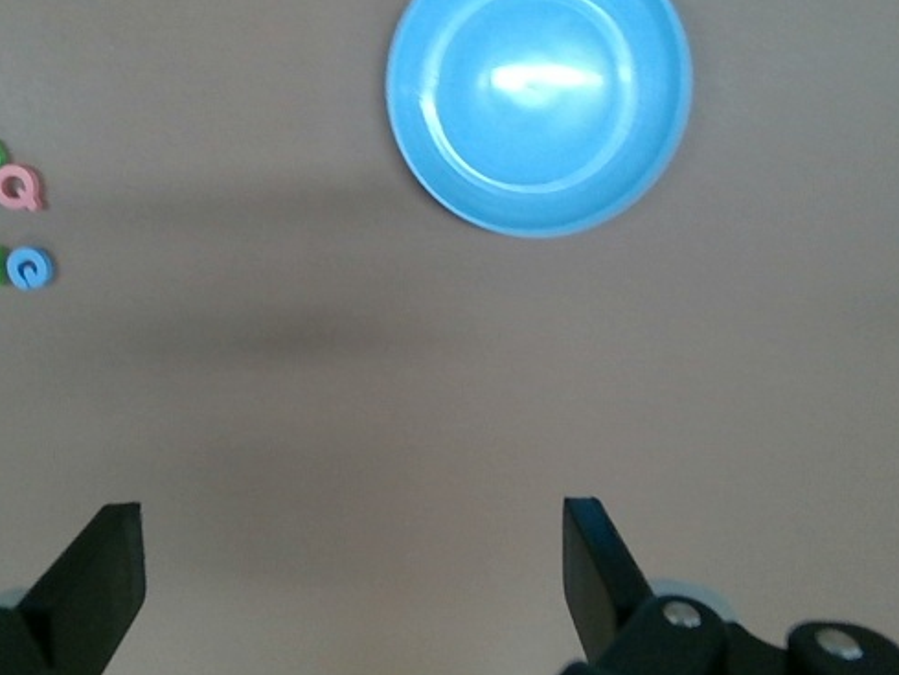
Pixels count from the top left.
For alignment with the blue plate located at [537, 81], the direction of travel is right.
The distance from the camera to the blue plate located at [537, 81] is 48.2 cm.
